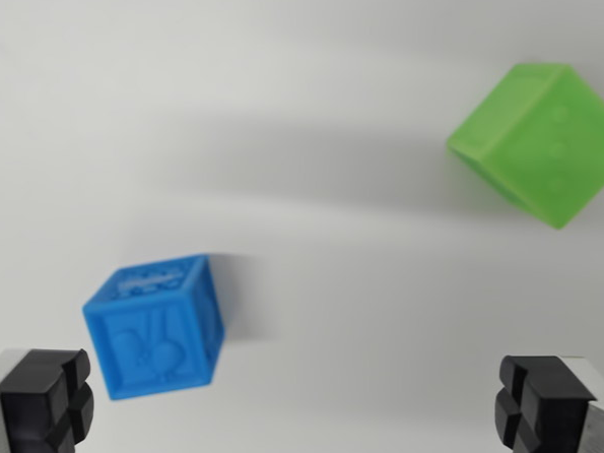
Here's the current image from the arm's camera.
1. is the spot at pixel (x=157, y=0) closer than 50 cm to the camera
yes
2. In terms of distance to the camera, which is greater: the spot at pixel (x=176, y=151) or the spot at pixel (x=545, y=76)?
spot at pixel (x=176, y=151)
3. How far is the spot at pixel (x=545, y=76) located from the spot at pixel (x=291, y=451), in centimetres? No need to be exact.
27
